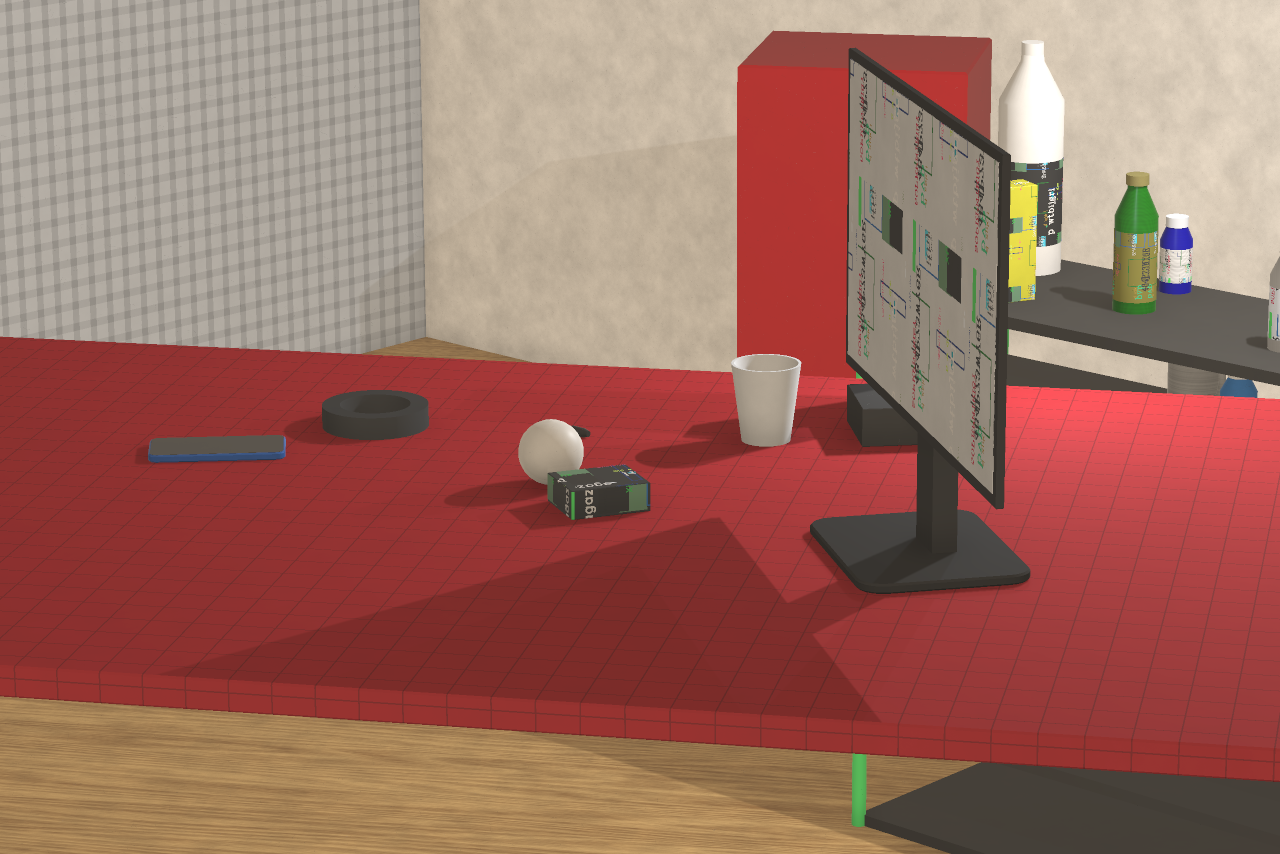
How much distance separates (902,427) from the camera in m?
4.284

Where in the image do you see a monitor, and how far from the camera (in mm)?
(927, 331), 3826 mm

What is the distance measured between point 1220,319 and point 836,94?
1.340 metres

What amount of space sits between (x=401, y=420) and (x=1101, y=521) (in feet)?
2.540

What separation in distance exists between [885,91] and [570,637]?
635 mm

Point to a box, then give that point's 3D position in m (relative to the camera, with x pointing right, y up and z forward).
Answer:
(599, 492), at (-0.040, -0.065, 4.043)

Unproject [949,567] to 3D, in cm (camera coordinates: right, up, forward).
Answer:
(29.2, -13.3, 385.5)

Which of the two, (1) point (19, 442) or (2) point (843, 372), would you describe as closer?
(1) point (19, 442)

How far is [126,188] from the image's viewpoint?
7585 mm

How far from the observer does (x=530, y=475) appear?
4142 millimetres

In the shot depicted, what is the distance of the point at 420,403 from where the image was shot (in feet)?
14.336

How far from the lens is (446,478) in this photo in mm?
4182

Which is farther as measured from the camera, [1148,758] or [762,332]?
[762,332]

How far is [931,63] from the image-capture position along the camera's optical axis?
6492 millimetres

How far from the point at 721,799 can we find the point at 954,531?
190.4 centimetres

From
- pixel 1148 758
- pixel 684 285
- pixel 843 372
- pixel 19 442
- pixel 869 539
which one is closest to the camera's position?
pixel 1148 758

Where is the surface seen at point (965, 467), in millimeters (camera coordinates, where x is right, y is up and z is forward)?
(297, -37, 3729)

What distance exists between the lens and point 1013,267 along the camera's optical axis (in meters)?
5.341

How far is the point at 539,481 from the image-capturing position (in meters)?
4.144
